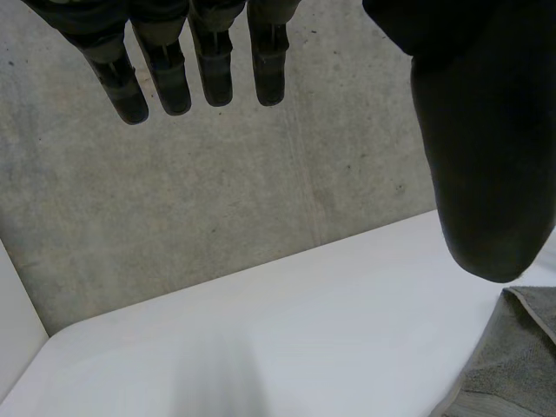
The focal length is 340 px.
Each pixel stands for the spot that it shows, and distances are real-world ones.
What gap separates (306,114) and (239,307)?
39.0 cm

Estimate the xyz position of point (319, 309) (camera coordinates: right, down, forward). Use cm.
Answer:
(6.3, 15.4, 53.4)

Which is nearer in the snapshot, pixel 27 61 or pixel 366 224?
pixel 27 61

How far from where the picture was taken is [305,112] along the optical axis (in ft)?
2.222

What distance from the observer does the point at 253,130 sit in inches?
26.06

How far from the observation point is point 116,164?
0.620 m

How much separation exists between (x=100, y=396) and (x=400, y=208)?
0.662 metres

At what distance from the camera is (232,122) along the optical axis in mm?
649

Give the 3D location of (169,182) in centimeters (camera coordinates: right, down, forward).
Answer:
(-20.7, -5.4, 64.8)

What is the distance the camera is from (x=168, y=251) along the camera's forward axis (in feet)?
2.222

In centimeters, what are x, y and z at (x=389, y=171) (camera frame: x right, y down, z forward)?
(24.4, -8.8, 75.0)

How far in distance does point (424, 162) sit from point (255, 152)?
0.384 meters

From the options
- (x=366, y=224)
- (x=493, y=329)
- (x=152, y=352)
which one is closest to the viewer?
(x=493, y=329)

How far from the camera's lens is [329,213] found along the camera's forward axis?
2.425 feet

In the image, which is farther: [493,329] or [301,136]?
[301,136]

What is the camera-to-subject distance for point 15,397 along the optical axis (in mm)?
486

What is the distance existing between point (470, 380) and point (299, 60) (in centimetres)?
57.7

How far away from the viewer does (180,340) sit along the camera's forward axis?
538 mm

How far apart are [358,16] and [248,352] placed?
63.5 centimetres

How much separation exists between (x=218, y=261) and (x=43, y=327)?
1.144 ft

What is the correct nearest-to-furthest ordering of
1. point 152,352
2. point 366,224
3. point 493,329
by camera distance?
1. point 493,329
2. point 152,352
3. point 366,224

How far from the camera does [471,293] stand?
19.14 inches

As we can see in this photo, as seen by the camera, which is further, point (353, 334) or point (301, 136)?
point (301, 136)
